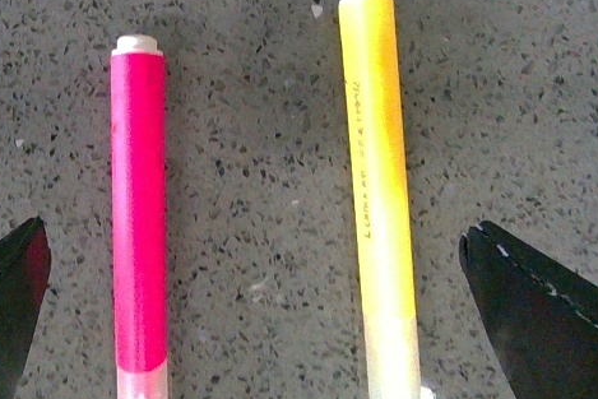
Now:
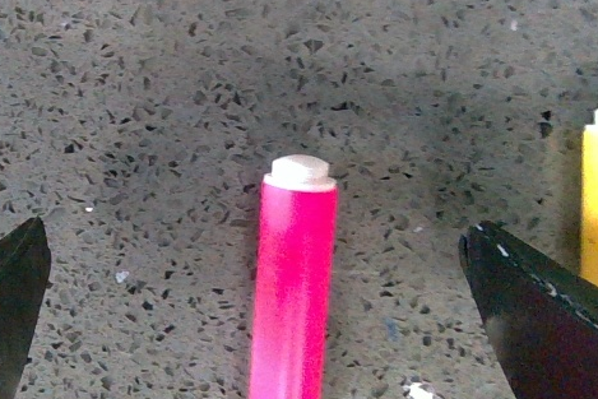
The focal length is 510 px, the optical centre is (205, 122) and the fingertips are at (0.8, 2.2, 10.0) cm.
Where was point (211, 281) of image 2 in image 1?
[85, 139]
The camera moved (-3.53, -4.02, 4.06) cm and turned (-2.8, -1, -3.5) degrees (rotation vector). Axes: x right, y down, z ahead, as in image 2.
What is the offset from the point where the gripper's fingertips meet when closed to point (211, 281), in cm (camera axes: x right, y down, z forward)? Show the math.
Match in image 1: (85, 139)
Lens distortion: small
Without the rotation = (85, 139) rotated by (2.8, 1, 3.5) degrees = (94, 107)
Disparity in y = 107 - 281 = -174 px
Pixels from centre = 107 - 122 = -15 px
Depth = (focal length * move down - pixels from centre * move ahead) / disparity = (510 * (-4.02) - (-15) * 4.06) / (-174) = (-2050.2 - (-60.9)) / (-174) = -1989.3 / (-174) = 11.4 cm
Right of the camera = (x - centre x) * depth / focal length = (211 - 205) * 11.4 / 510 = 0.1 cm
Down from the camera = (y - centre y) * depth / focal length = (281 - 122) * 11.4 / 510 = 3.6 cm
Offset = (right, down, depth) - fingertips = (0.1, 3.6, 11.4) - (0.8, 2.2, 10.0) = (-0.7, 1.4, 1.4) cm
Is that point where the fingertips would close? no
